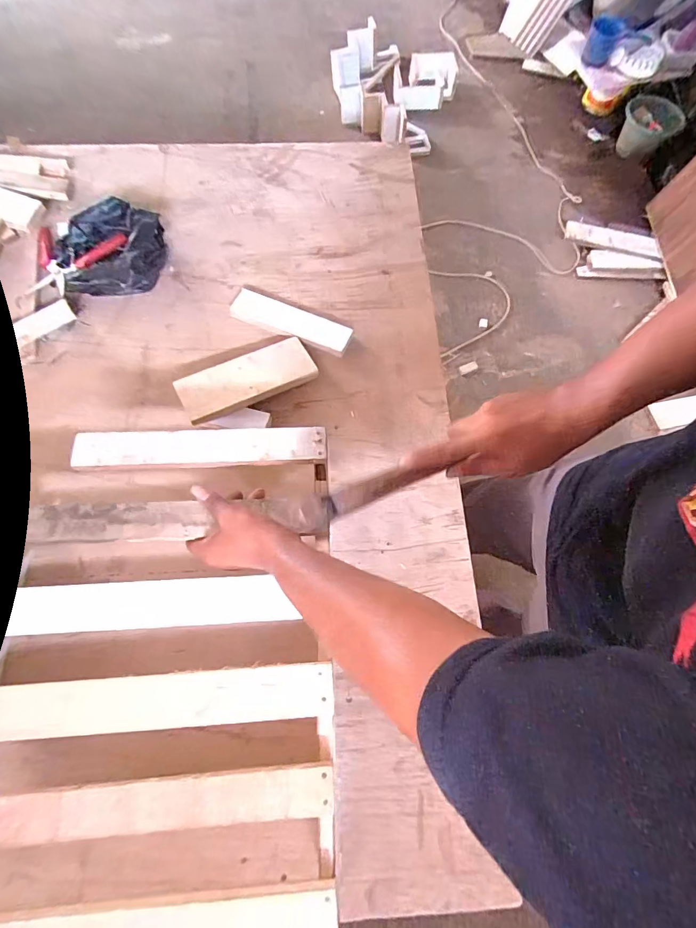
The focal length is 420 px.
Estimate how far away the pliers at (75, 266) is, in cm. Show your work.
Edges: (37, 244), (126, 244)
Real size parallel to the image plane ≈ 15.2 cm
Size in the image = 126 - 37 = 89 px
Depth = focal length * real size / size in the image = 420 * 15.2 / 89 = 71.7 cm
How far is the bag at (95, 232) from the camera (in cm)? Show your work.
Edges: (53, 247), (167, 247)
Real size parallel to the image plane ≈ 18.7 cm
Size in the image = 167 - 53 = 114 px
Depth = focal length * real size / size in the image = 420 * 18.7 / 114 = 68.9 cm
